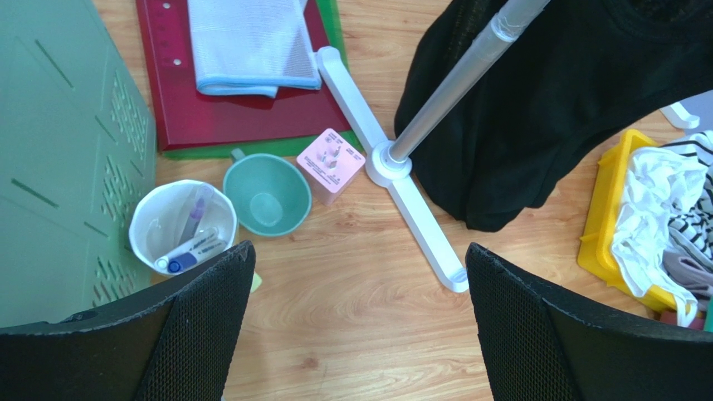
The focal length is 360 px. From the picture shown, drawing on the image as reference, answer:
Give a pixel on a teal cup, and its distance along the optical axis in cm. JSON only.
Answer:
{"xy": [266, 196], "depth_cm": 43.5}

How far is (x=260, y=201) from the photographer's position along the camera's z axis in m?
0.432

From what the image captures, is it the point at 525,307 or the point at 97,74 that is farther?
the point at 97,74

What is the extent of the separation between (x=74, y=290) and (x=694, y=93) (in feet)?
1.485

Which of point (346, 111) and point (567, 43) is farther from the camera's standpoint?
point (346, 111)

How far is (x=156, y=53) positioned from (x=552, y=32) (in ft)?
1.423

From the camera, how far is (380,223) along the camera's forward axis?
470mm

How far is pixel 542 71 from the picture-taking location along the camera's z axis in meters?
0.324

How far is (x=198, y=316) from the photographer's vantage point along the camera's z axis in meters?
0.097

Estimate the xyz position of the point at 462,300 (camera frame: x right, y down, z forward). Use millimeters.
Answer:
(129, 124, 464)

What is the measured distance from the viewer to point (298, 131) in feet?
1.568

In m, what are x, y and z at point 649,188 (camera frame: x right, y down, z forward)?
(0.407, -0.022, 0.505)

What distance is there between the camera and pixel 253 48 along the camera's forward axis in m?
0.479

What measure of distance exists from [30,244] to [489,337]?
216 millimetres

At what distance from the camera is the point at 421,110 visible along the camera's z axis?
36.7cm

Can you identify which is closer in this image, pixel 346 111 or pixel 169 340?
pixel 169 340

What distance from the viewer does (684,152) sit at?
524 millimetres

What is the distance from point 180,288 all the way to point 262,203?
13.68 inches
